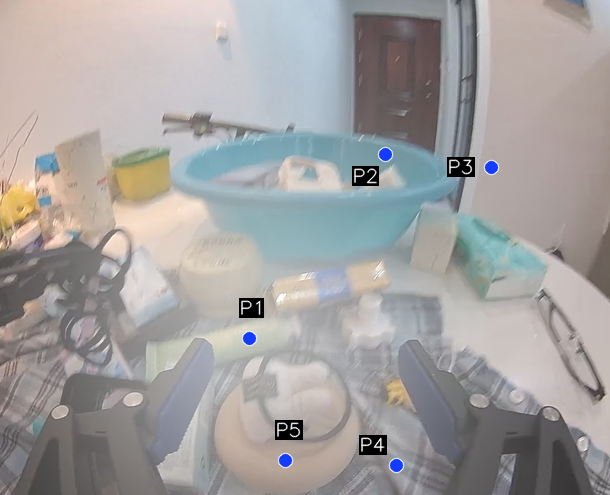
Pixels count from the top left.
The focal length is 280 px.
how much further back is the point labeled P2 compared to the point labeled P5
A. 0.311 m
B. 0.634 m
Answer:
A
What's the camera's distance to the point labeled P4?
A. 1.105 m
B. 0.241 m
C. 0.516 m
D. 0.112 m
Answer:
D
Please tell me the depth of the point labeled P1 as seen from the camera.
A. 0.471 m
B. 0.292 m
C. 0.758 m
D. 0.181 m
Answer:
D
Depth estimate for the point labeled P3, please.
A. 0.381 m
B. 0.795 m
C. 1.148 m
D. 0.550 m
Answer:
C
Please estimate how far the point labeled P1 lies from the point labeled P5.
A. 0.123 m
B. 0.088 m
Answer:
B
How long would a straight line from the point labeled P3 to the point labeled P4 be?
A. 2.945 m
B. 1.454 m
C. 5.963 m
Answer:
B
